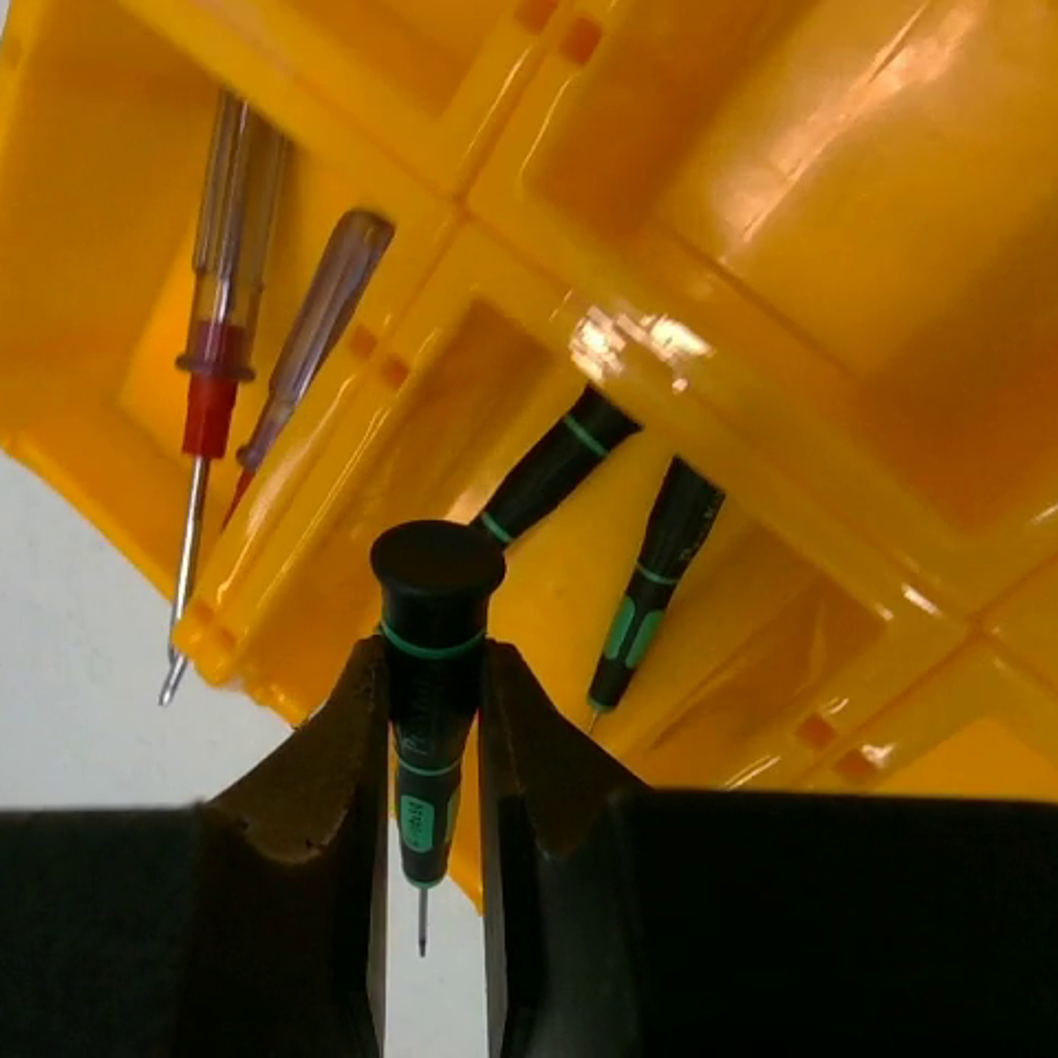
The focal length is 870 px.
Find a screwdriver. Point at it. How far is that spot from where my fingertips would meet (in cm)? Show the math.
Where the fingertips would meet: at (433, 671), depth ≈ 14.9 cm
Screwdriver: at (245, 148), depth ≈ 24.2 cm
Ahead = object depth - fingertip depth = 24.2 - 14.9 = 9.3 cm
Right of the fingertips ≈ -5.4 cm
Down from the fingertips ≈ -13.2 cm
Total distance = √(ahead² + right² + down²) = √(9.3² + (-5.4)² + (-13.2)²) = 17.0 cm
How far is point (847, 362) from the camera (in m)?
0.212
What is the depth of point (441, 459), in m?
0.236
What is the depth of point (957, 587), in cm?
14.5
